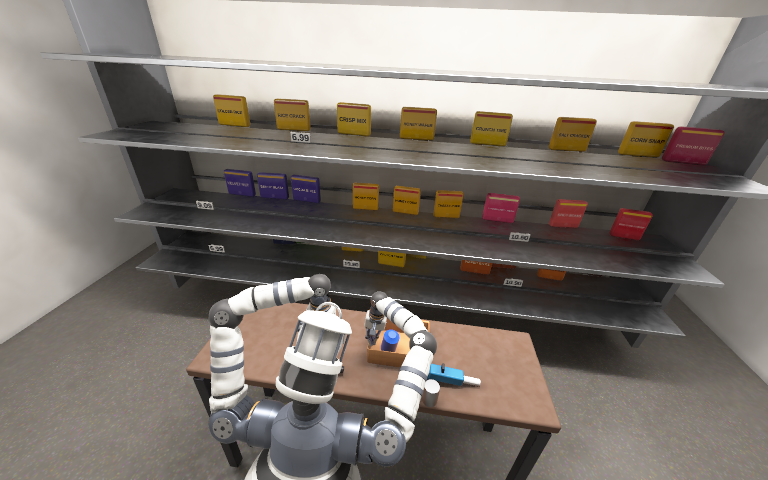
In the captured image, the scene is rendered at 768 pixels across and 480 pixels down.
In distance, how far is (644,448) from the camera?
1859 mm

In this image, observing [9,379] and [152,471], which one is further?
[9,379]

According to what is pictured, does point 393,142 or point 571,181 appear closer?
point 571,181

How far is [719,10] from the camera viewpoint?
239.1cm

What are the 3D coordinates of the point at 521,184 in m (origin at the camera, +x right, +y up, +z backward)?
(1.068, 0.431, -2.423)

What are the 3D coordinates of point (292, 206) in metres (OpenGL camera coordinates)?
(-0.684, 0.250, -2.330)

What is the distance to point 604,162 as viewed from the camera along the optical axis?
180.6 cm

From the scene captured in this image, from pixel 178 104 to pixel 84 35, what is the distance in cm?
70.1

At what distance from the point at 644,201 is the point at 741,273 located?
3.631 ft

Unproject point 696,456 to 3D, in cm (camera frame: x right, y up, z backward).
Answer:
(183.7, -127.3, -183.3)

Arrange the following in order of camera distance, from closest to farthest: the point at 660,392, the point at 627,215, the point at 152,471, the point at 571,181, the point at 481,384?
the point at 481,384 → the point at 571,181 → the point at 152,471 → the point at 627,215 → the point at 660,392

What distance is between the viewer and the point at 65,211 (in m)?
2.63

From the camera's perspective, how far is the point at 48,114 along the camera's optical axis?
8.007 ft

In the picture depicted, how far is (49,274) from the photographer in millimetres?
2562

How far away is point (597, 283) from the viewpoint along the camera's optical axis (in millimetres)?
2332

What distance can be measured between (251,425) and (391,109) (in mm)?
2088

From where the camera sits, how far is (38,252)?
8.106 feet

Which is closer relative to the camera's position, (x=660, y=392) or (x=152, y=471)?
(x=152, y=471)

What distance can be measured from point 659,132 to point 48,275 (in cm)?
455.0

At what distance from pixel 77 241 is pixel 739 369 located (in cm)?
551.7

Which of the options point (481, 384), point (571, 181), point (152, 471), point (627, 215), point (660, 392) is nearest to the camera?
point (481, 384)

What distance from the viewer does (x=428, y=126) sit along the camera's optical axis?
2034 millimetres

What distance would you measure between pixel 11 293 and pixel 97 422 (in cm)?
136.3
